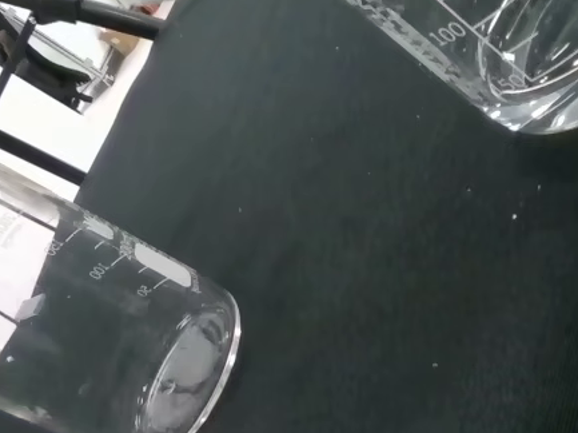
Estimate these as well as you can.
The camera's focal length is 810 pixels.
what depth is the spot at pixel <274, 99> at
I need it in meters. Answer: I'd estimate 0.35 meters.
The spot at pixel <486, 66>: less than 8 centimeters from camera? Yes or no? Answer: no
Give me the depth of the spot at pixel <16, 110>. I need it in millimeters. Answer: The spot at pixel <16, 110> sits about 2923 millimeters away.
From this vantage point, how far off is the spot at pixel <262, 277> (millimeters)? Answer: It's about 264 millimeters away.
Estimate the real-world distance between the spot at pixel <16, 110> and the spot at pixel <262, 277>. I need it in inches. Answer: I get 112 inches.
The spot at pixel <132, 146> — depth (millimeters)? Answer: Looks like 530 millimeters.
